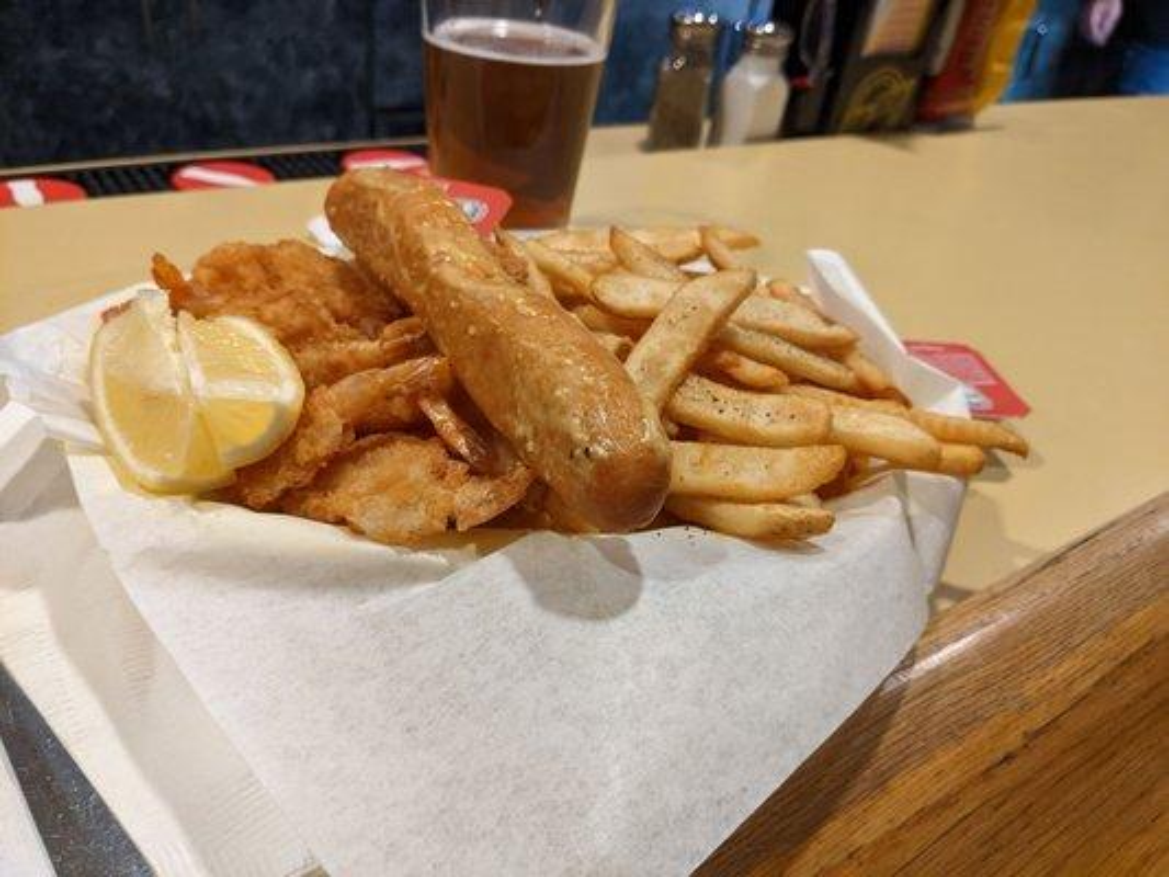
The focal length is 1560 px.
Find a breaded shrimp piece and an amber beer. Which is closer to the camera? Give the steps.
Breaded shrimp piece: at (404, 490), depth ≈ 45.2 cm
Amber beer: at (512, 110), depth ≈ 69.5 cm
Depths: 45.2 < 69.5
Closer: breaded shrimp piece
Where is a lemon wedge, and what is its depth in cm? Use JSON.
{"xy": [189, 395], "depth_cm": 44.2}
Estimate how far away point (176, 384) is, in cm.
44.5
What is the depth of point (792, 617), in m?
0.435
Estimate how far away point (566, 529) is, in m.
0.453
